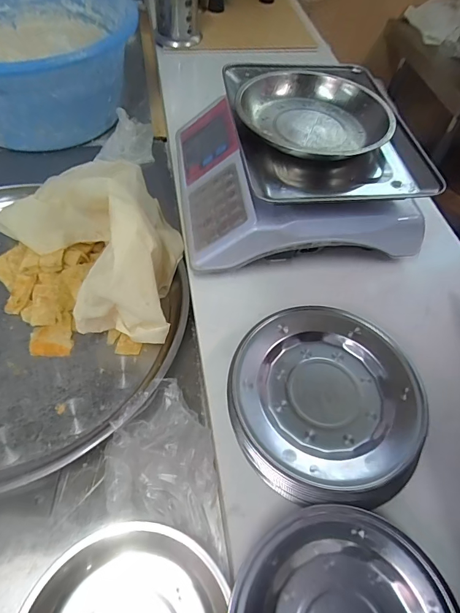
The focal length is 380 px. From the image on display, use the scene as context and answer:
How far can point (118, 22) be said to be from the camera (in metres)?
0.89

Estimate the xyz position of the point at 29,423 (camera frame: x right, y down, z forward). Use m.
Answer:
(-0.264, 0.154, 0.501)

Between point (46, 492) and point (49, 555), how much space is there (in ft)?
0.22

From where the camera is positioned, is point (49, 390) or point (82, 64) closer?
point (49, 390)

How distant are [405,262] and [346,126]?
0.22 metres

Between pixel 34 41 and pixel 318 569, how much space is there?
3.726 ft

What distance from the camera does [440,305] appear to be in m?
0.57

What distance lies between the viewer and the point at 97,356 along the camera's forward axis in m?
0.56

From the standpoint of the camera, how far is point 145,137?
2.859 feet

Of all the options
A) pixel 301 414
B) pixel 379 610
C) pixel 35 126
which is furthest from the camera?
pixel 35 126

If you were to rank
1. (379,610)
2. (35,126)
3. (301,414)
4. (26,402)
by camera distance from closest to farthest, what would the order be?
(379,610) → (301,414) → (26,402) → (35,126)

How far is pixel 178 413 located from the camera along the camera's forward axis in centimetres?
49.6

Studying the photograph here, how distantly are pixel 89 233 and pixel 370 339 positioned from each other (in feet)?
1.52

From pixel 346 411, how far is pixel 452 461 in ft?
0.56

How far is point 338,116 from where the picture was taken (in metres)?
0.58

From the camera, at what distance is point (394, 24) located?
151.9 cm

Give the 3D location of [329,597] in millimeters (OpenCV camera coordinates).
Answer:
(84, 246, 323)

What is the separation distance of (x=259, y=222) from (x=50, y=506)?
1.400 ft

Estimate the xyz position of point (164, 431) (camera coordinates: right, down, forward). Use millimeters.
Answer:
(-86, 163, 495)

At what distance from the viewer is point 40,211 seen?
61.9cm

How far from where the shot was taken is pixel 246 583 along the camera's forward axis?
0.32 m

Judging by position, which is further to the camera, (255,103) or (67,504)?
(255,103)

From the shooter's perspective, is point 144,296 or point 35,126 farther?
point 35,126
